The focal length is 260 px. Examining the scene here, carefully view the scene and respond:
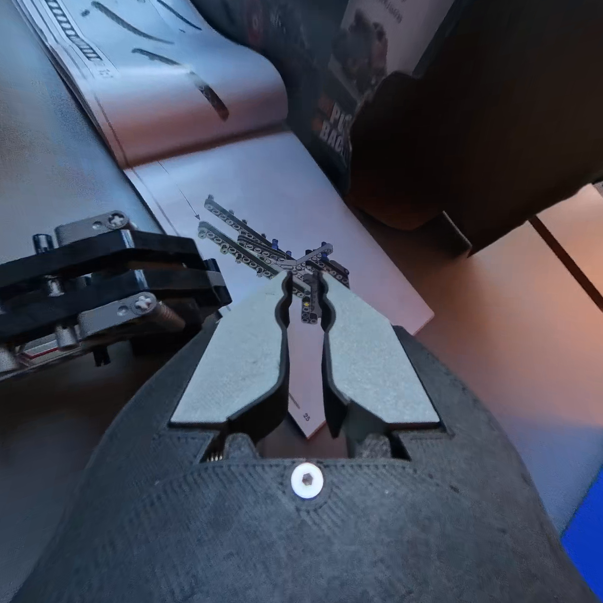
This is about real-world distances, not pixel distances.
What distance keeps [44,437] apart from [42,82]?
217 millimetres

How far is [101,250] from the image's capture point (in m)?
0.088

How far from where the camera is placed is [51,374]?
0.405 ft

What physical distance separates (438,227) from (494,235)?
45mm

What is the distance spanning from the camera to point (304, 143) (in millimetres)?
218

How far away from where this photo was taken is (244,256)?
169 millimetres

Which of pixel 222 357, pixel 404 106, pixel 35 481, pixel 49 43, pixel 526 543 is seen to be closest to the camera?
pixel 526 543

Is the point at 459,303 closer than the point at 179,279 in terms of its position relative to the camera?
No

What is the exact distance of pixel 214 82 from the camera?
17.6cm

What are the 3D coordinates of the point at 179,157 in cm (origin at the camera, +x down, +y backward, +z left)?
(-9.7, -17.8, 8.2)

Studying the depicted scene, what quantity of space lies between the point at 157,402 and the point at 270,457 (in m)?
0.089

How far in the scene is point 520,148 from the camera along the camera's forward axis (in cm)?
14.8

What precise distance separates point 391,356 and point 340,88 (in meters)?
0.175

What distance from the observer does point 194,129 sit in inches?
6.89

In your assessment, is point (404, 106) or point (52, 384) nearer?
point (52, 384)

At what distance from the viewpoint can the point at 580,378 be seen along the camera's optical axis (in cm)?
21.5

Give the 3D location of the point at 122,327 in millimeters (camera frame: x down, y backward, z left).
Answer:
(8, -87, 58)

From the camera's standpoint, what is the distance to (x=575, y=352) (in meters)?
0.224

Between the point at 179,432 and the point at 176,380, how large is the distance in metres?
0.016

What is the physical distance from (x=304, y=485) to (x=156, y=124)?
7.99 inches

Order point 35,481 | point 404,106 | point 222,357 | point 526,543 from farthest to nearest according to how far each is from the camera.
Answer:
1. point 404,106
2. point 35,481
3. point 222,357
4. point 526,543

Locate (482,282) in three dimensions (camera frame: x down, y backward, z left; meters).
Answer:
(-0.016, -0.223, -0.154)

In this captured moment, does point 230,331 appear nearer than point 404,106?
Yes
